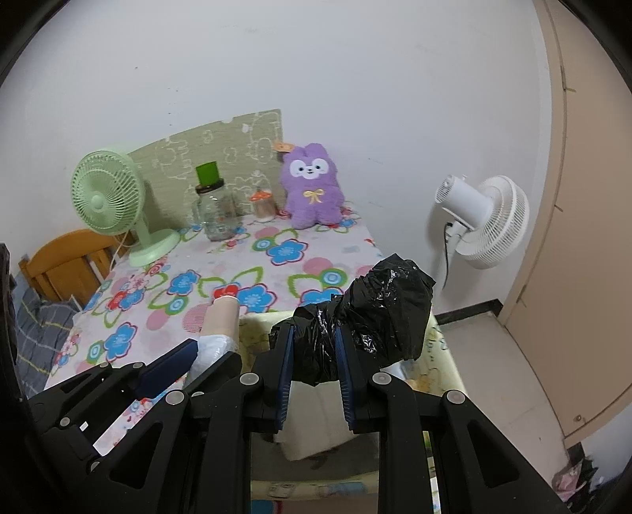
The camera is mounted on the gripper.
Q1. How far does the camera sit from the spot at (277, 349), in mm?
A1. It's roughly 98 mm from the lens.

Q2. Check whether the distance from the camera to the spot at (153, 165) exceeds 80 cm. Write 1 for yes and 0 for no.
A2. 0

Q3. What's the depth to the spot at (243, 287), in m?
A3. The spot at (243, 287) sits about 0.408 m away.

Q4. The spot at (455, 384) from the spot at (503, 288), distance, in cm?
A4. 126.4 cm

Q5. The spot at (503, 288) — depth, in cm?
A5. Depth: 101.3 cm.

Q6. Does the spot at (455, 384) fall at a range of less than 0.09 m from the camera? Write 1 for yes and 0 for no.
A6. 0

